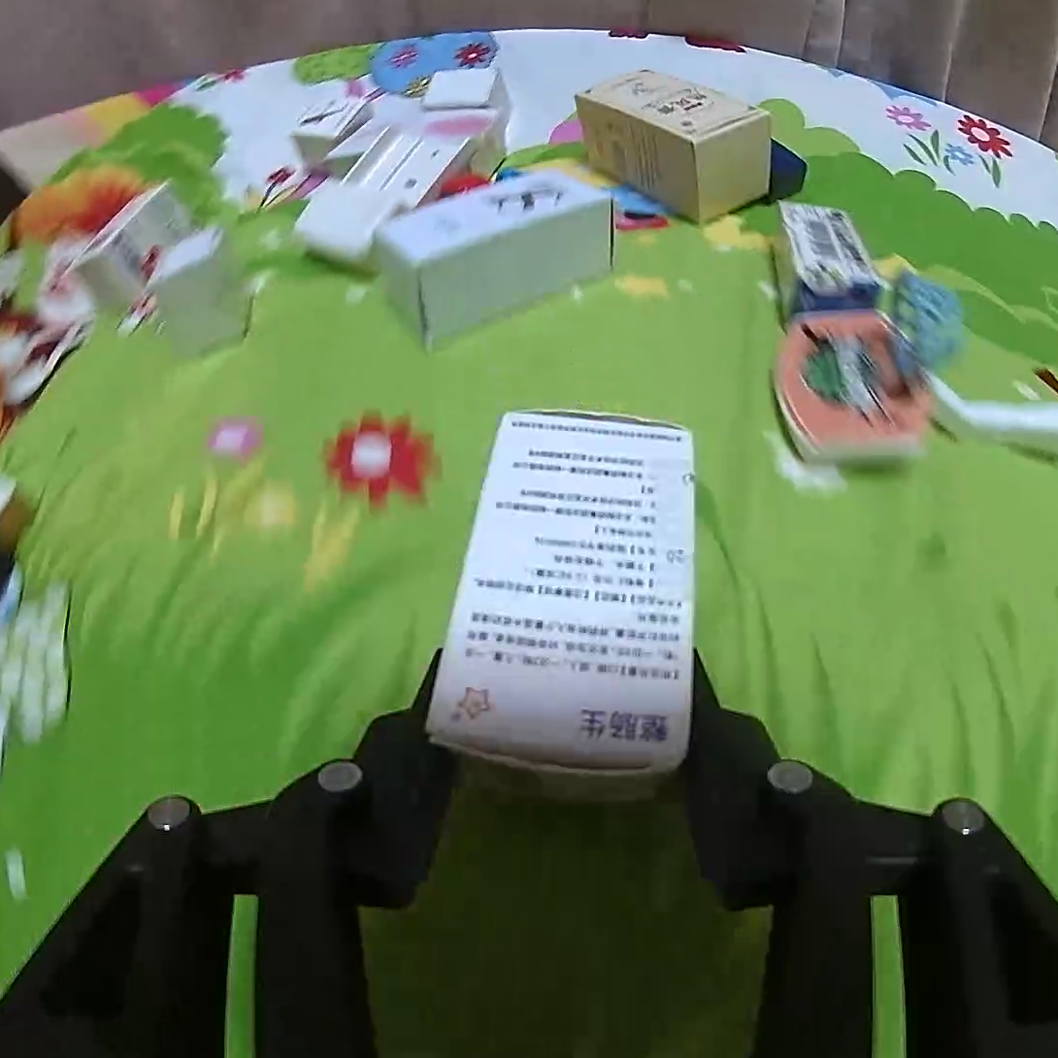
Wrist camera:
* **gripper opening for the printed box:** 4 centimeters
